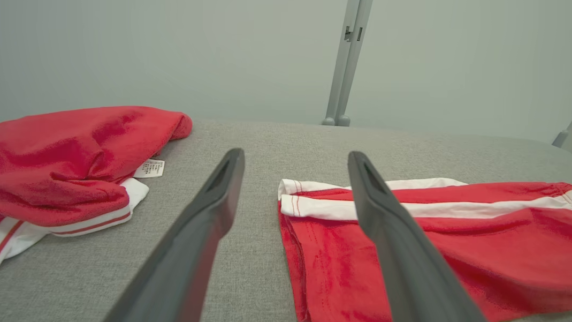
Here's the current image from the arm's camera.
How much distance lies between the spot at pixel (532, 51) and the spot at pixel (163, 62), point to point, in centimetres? 105.6 cm
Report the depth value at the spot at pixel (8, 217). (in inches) 7.8 in
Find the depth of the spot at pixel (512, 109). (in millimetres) 850 mm
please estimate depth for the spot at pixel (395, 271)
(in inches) 2.6 in
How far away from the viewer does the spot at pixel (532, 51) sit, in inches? 29.0 in
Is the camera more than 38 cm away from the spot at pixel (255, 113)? yes
